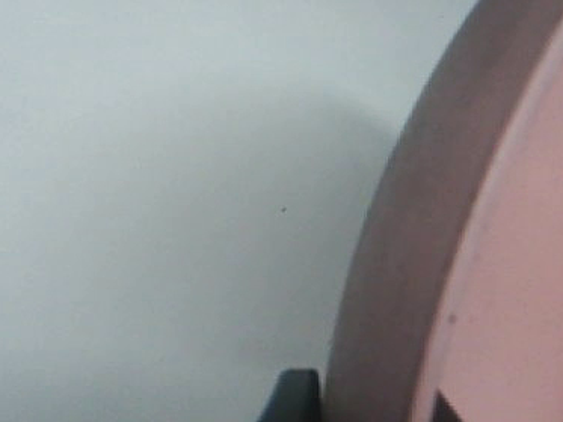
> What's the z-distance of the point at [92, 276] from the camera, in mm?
229 mm, roughly.
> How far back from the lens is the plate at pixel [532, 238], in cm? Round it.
Estimated at 13 cm.
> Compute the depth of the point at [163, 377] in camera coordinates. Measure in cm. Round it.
25 cm from the camera.
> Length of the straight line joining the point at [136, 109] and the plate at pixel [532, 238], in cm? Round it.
The distance is about 15 cm.
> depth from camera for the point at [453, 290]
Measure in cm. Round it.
Approximately 8 cm.
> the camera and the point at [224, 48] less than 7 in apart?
No.
